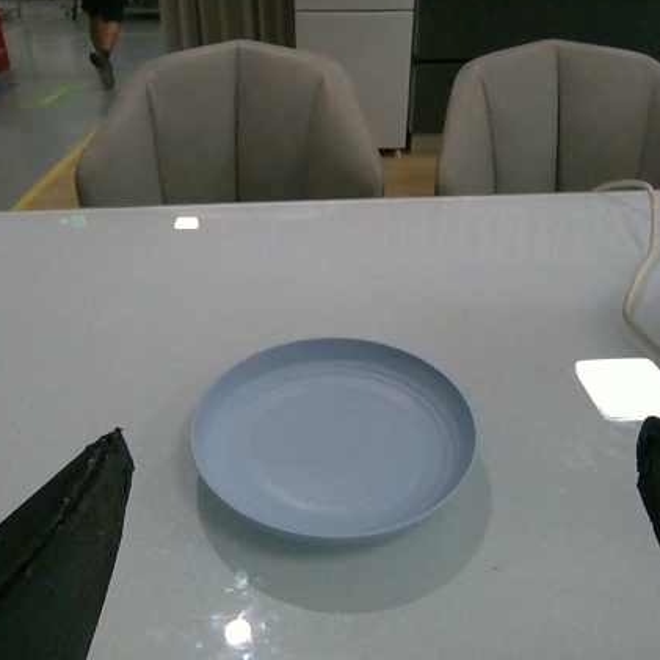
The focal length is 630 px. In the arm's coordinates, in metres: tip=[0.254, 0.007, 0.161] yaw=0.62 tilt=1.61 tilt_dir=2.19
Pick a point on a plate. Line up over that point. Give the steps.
Plate: at (331, 439)
Going straight down, the gripper lands: below the image
Error right in the image ≈ 0.017 m
Error up in the image ≈ 0.270 m
Image right, in the arm's axes = (cos(yaw), sin(yaw)) = (cos(0.62), sin(0.62)) = (0.814, 0.581)
Image up, in the arm's axes = (-sin(yaw), cos(yaw)) = (-0.581, 0.814)
Move = error right · image right + error up · image up = 0.017 · (0.814, 0.581) + 0.270 · (-0.581, 0.814) = (-0.143, 0.230) m
Target = tip + move = (0.254, 0.007) + (-0.143, 0.230) = (0.111, 0.237) m
Length of the move = √((-0.143)² + 0.230²) = 0.271 m
Lined up before moving (within 0.02 m)? 0.271 ≥ 0.02, so no
